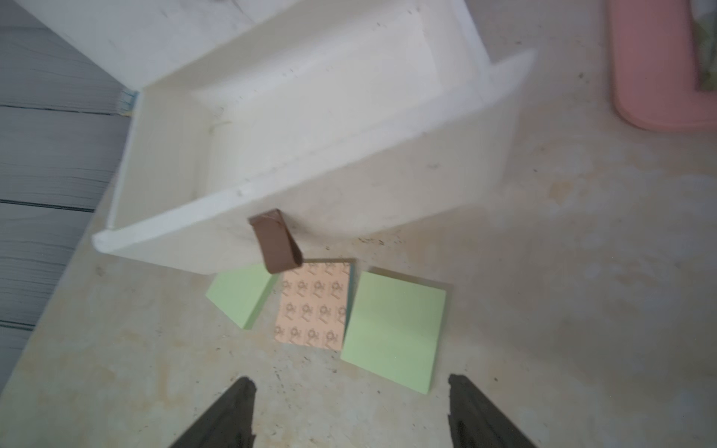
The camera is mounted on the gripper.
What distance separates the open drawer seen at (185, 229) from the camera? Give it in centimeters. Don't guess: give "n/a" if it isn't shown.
roughly 14.2 cm
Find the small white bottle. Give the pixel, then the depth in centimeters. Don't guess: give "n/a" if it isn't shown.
n/a
